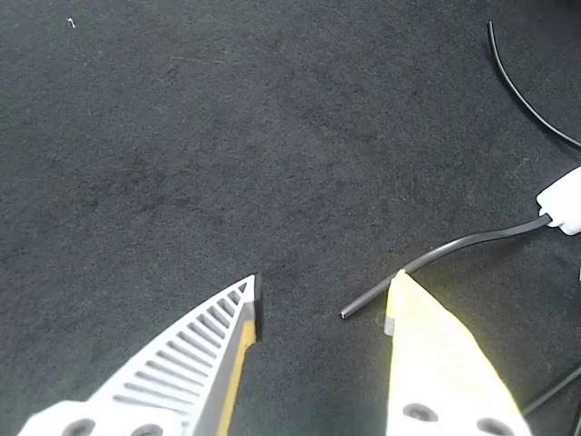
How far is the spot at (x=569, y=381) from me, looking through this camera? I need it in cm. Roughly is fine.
19 cm
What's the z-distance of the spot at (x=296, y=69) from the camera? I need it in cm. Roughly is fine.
27 cm
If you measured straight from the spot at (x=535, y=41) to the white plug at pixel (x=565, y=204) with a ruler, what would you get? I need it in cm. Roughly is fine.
15 cm
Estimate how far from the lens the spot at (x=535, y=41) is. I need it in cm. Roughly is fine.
30 cm
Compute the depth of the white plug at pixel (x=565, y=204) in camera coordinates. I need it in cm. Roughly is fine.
22 cm
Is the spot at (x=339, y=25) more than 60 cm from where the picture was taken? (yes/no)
no
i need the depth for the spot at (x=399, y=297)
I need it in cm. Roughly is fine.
11 cm
